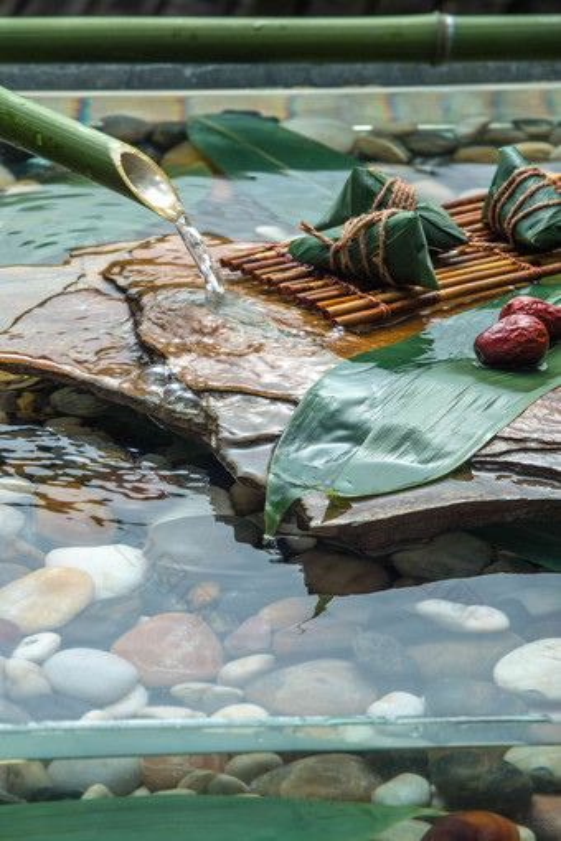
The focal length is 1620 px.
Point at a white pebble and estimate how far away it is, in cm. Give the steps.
Location: (462, 615)
Opposite edges: (414, 607), (509, 624)
Size in pixels = sqrt((509 - 414)^2 + (624 - 607)^2) = 97 px
Real size: about 4.2 cm
Depth = focal length * real size / size in pixels = 1620 * 4.2 / 97 = 70.1 cm
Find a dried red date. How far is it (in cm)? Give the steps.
Location: (513, 342)
Opposite edges: (476, 352), (548, 333)
Size in pixels = sqrt((548 - 476)^2 + (352 - 333)^2) = 74 px
Real size: about 3.7 cm
Depth = focal length * real size / size in pixels = 1620 * 3.7 / 74 = 81.0 cm
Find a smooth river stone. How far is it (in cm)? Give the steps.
Location: (314, 690)
Opposite edges: (246, 691), (375, 688)
Size in pixels = sqrt((375 - 246)^2 + (691 - 688)^2) = 129 px
Real size: about 5.4 cm
Depth = focal length * real size / size in pixels = 1620 * 5.4 / 129 = 67.8 cm
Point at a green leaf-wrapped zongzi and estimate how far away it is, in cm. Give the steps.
Location: (396, 198)
Opposite edges: (340, 192), (466, 236)
Size in pixels = sqrt((466 - 340)^2 + (236 - 192)^2) = 133 px
Real size: about 7.6 cm
Depth = focal length * real size / size in pixels = 1620 * 7.6 / 133 = 92.6 cm
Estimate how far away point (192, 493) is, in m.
0.796
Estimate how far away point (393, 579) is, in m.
0.741
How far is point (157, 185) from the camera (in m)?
0.893
